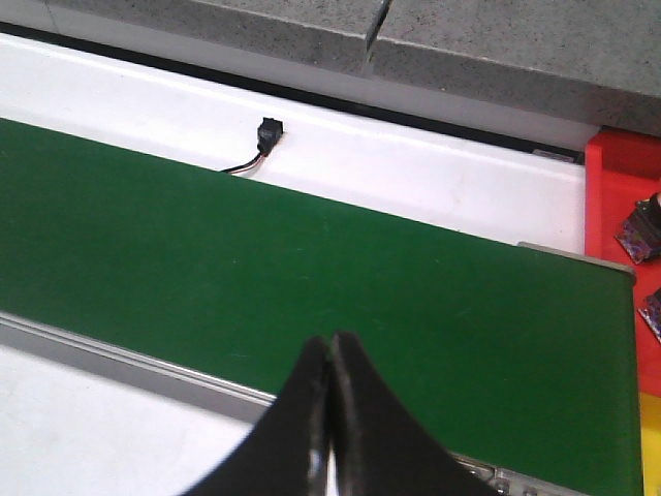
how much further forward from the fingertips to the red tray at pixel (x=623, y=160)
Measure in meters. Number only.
0.358
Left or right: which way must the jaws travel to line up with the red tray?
right
